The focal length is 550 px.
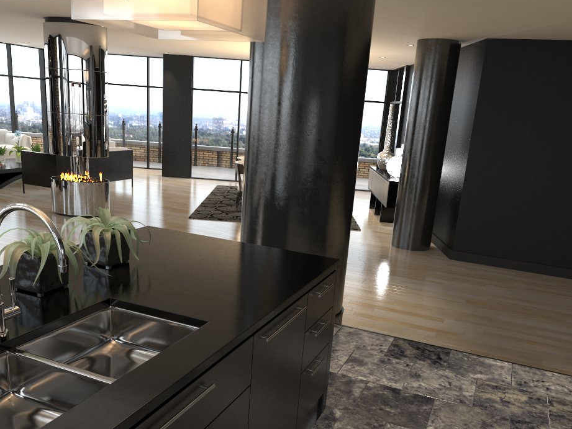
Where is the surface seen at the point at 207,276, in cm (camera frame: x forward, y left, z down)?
(233, 33, 27)

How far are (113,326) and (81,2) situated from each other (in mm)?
1194

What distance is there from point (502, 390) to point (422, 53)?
16.6 ft

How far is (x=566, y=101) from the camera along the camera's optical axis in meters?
6.54

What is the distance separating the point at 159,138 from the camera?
14.2 m

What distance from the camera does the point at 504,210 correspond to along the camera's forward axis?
6.96 m

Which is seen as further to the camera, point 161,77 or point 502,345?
point 161,77

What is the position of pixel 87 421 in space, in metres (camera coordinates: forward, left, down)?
(1.20, 0.45, 0.47)

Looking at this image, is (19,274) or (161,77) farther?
(161,77)

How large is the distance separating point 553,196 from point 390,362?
4.24 metres

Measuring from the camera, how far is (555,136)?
6636 mm

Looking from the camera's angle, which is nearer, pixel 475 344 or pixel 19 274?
pixel 19 274

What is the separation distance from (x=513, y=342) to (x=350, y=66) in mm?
2684

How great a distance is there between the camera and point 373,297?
552cm

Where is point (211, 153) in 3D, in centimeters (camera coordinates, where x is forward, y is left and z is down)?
(1310, 176, -144)

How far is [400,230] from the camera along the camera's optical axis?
766 centimetres

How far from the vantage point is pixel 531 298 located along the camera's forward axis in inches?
231

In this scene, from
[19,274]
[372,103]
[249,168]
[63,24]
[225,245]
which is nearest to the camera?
[19,274]

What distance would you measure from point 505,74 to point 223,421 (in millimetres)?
6218

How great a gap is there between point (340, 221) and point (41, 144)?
12077mm

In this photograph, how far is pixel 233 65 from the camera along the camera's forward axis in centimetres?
1273

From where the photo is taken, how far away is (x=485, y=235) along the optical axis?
708 centimetres

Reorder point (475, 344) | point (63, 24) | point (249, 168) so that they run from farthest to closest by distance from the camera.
point (63, 24), point (475, 344), point (249, 168)
